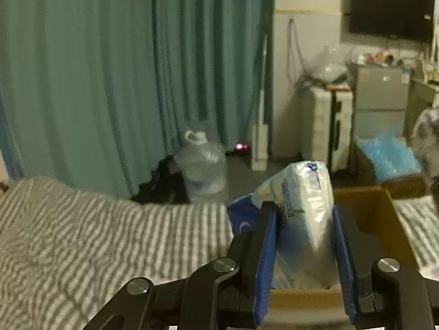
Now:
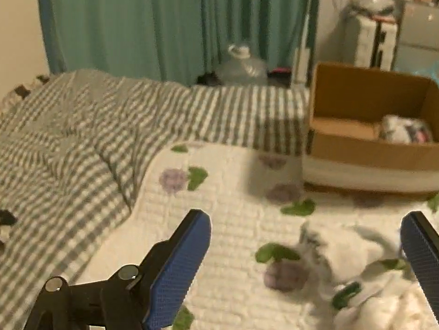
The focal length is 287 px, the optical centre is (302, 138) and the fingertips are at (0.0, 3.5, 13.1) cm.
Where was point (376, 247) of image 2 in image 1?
out of view
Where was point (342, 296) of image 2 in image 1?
out of view
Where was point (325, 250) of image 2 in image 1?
out of view
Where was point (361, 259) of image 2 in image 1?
out of view
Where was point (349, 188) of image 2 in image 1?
[304, 324]
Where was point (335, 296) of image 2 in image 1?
out of view
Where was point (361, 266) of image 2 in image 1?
out of view
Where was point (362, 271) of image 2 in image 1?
out of view
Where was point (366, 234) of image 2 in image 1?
out of view
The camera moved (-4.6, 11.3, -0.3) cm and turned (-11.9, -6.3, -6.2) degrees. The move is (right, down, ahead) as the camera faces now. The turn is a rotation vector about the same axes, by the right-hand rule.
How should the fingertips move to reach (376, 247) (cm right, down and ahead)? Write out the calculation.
In image 1: out of view, so can't triangulate
Estimated depth ≈ 29.3 cm
Right of the camera ≈ 8.1 cm
Down from the camera ≈ 12.0 cm
From the fingertips = (right, down, depth) - fingertips = (8.1, 12.0, 29.3) - (0.0, 3.5, 13.1) = (8.1, 8.5, 16.2) cm
Between the fingers? no
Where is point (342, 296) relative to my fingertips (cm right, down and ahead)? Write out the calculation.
In image 1: out of view, so can't triangulate
Estimated depth ≈ 25.8 cm
Right of the camera ≈ 4.0 cm
Down from the camera ≈ 16.0 cm
From the fingertips = (right, down, depth) - fingertips = (4.0, 16.0, 25.8) - (0.0, 3.5, 13.1) = (4.0, 12.5, 12.7) cm
Between the fingers? no
